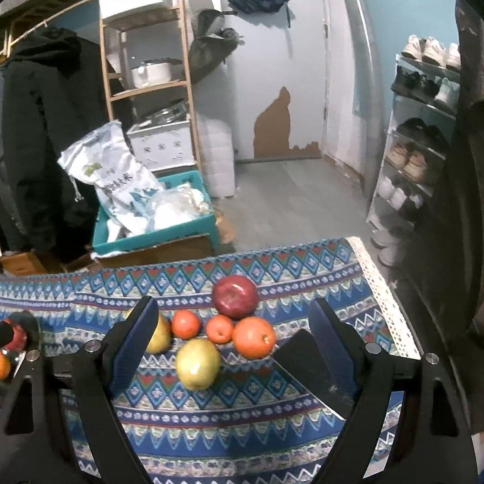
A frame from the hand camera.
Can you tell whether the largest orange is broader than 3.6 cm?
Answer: Yes
